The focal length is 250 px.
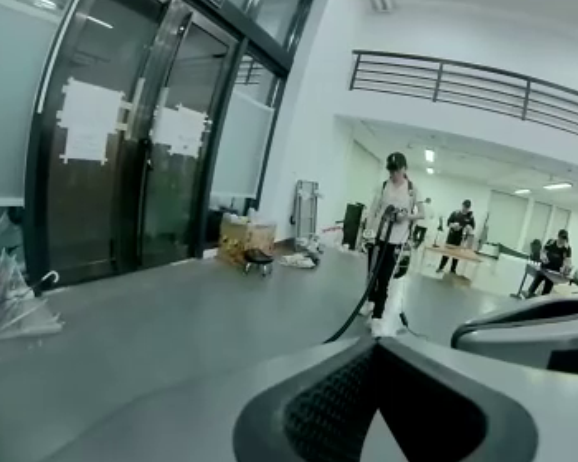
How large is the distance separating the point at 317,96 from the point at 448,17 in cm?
292.4

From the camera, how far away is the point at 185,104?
7.690ft

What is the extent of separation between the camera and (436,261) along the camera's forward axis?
4291 millimetres

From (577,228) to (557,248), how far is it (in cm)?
349.4

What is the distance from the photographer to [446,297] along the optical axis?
283.3 cm

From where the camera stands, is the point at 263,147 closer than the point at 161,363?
No

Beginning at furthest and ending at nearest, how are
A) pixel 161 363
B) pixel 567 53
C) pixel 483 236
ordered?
pixel 483 236
pixel 567 53
pixel 161 363

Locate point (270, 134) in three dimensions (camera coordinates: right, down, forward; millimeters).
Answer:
(-313, -1362, 3516)

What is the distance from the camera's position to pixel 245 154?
329.6 centimetres

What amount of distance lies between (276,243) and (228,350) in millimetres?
2393

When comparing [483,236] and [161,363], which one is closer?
[161,363]

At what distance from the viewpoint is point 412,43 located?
3.391 m

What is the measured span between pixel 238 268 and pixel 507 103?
4644 mm

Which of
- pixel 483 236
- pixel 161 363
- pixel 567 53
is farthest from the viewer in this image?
pixel 483 236

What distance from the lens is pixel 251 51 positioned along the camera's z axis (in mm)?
2742

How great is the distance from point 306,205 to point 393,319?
236.2 cm

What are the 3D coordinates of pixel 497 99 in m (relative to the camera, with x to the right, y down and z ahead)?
(3.163, -2.172, 2.705)

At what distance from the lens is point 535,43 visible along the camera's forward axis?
7.022 ft

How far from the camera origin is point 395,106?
354.5 centimetres

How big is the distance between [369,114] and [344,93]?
2.140ft

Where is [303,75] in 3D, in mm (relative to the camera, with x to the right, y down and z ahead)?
(82, -2166, 3183)

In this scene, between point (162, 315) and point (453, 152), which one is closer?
point (162, 315)

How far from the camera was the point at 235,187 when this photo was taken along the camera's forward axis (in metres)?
3.335
